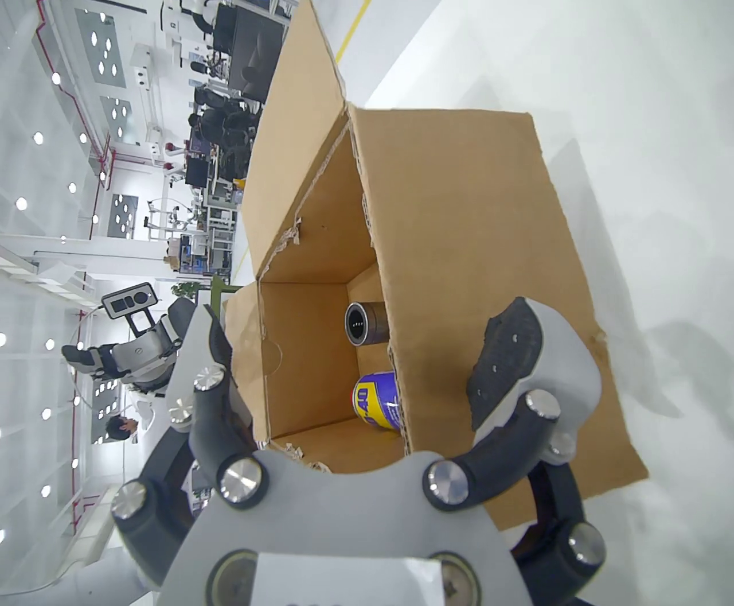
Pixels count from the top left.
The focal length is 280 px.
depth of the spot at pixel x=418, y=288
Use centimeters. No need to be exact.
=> 14
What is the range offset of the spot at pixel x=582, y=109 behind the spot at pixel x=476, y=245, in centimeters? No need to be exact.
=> 4
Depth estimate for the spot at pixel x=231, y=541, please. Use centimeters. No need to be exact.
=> 5
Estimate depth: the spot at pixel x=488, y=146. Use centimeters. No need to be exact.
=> 16
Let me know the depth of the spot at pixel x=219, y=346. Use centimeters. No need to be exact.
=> 10
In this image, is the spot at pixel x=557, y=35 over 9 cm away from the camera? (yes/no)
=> yes
